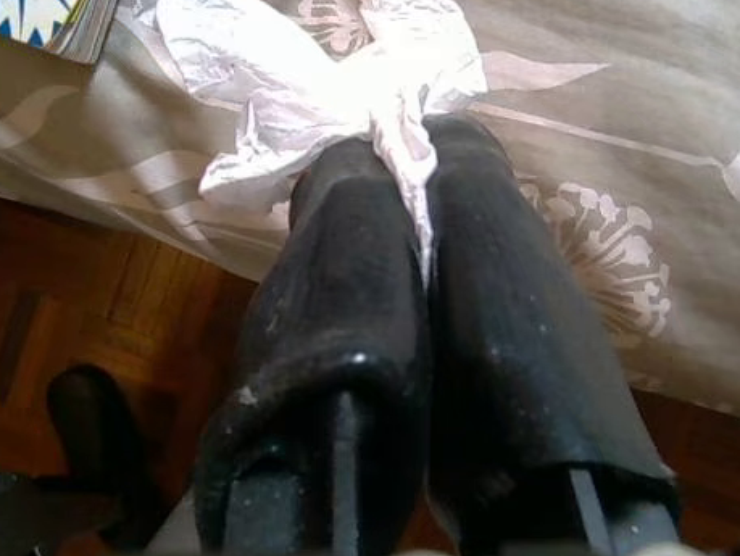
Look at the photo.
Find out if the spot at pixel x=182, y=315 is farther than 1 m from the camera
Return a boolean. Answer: False
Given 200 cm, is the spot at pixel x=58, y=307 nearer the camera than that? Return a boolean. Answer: True
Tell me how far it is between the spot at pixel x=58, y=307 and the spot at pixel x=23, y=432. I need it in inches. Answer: ~5.8 in.
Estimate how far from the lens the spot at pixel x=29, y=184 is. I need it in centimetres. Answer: ~28.4 cm.
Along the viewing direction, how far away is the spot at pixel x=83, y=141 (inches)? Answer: ~10.3 in.
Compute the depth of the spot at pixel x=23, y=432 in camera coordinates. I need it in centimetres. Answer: ~73.0 cm.
